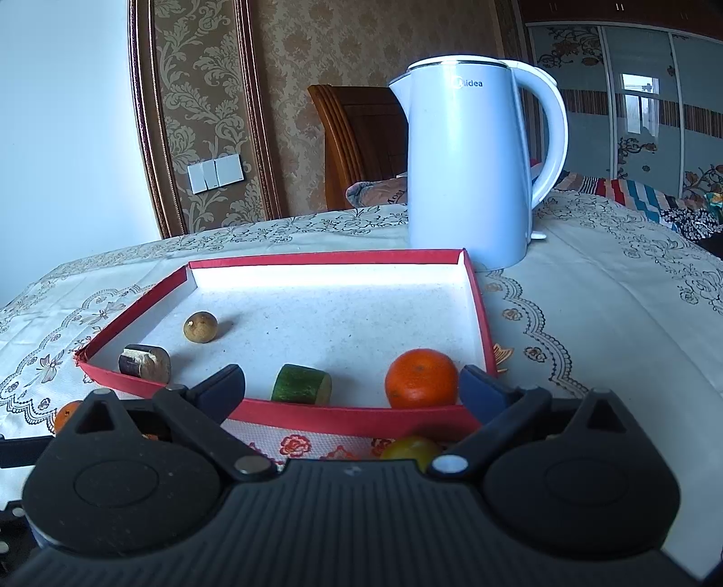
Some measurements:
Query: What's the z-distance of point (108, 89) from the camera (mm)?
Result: Roughly 663 mm.
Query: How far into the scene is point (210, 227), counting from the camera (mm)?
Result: Its depth is about 984 mm.
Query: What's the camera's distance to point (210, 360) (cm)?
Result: Somewhere near 25.6 cm.
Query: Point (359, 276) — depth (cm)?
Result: 33.2 cm or so.
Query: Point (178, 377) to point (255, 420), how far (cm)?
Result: Roughly 9.7 cm.
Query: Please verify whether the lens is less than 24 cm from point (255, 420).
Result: yes
